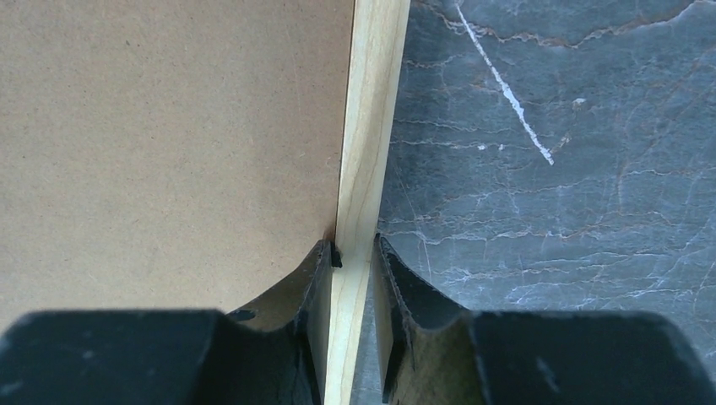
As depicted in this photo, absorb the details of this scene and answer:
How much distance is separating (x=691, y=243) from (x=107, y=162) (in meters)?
0.240

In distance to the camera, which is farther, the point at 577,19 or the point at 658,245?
the point at 658,245

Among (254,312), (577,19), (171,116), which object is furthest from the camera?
(171,116)

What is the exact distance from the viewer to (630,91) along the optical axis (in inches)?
4.81

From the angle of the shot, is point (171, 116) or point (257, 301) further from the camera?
point (171, 116)

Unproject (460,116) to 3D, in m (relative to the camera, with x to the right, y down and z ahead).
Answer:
(0.037, -0.031, 0.129)

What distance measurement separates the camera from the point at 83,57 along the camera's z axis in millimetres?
124

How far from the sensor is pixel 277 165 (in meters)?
0.142

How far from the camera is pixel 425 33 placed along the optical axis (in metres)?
0.117

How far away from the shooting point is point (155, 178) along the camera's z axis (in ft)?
0.476

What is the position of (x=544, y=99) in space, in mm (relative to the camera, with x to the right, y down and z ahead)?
(65, -36, 125)

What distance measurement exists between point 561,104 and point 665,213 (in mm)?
68

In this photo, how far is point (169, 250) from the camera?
162 mm

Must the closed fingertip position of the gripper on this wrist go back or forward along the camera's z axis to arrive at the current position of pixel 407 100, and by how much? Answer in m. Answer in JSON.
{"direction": "back", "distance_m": 0.022}

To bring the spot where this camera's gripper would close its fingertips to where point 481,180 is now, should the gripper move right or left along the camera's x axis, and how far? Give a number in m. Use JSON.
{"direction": "right", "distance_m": 0.051}

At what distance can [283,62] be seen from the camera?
0.404 ft

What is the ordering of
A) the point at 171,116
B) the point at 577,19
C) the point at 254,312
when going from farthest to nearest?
the point at 171,116 > the point at 577,19 > the point at 254,312

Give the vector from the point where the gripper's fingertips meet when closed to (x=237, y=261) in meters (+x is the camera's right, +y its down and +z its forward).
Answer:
(-0.052, 0.010, 0.017)

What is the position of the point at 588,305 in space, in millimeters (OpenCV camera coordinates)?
(110, 48, 172)

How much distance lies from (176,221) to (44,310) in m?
0.106

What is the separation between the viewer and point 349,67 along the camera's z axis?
122 millimetres

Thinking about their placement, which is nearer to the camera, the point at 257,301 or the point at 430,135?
the point at 257,301

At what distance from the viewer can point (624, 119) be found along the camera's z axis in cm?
12.7

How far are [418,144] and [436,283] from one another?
6.9cm

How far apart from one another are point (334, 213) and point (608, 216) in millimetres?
111

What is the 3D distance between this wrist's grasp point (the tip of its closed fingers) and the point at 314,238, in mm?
20

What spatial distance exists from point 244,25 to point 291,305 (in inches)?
3.62
